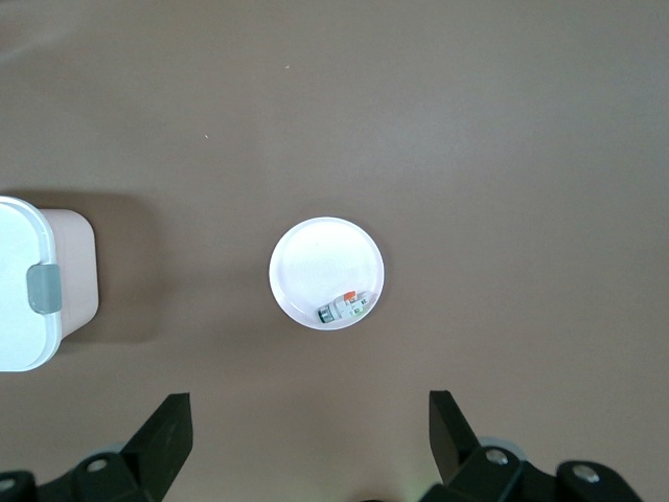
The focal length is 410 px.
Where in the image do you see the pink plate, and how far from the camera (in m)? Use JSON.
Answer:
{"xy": [315, 272], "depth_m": 0.666}

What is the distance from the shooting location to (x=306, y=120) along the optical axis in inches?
25.00

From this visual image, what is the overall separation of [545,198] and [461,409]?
37.9 centimetres

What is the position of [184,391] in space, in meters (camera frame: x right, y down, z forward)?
(-0.267, 0.244, 0.706)

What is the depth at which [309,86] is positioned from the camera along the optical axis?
0.627 m

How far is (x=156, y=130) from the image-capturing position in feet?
2.117

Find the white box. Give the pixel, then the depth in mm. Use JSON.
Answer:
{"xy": [26, 335], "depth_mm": 533}

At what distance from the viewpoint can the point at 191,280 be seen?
26.70 inches

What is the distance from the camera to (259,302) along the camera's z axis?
0.680 m

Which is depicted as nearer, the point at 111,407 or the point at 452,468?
the point at 452,468

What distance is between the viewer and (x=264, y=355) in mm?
692

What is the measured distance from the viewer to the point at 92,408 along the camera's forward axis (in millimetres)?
717

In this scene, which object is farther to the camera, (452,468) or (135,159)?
(135,159)

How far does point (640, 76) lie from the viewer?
0.608m

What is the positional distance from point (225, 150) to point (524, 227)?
0.495 metres

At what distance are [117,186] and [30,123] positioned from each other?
0.170 metres

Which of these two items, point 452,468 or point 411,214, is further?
point 411,214

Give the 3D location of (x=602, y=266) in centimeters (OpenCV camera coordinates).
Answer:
(43.2, 2.2, 65.1)

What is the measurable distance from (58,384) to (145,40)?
60.6 centimetres
